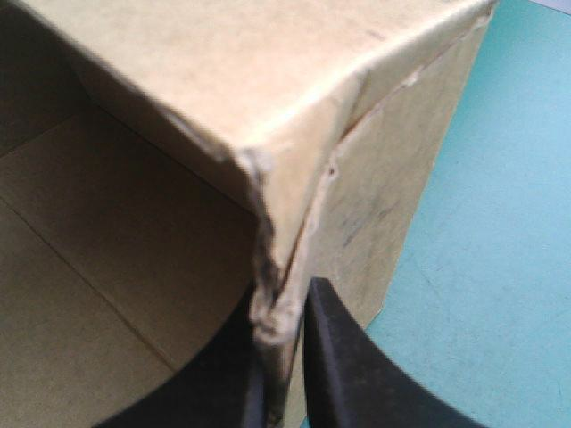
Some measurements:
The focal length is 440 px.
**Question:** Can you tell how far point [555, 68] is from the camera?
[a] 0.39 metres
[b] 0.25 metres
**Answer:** [a]

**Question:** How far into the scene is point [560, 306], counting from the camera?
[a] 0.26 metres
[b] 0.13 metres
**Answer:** [a]

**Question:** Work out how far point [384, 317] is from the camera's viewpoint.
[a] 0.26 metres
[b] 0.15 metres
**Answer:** [a]

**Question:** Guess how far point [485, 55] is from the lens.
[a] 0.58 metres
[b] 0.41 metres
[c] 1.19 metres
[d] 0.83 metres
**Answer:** [b]

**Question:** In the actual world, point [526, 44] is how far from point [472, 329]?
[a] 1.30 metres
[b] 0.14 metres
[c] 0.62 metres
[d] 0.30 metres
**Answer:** [d]

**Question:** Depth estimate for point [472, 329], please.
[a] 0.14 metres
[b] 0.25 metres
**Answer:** [b]

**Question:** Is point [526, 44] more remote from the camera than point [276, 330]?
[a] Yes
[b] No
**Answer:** [a]

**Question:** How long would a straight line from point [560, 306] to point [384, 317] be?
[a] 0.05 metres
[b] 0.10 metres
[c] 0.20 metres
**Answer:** [b]

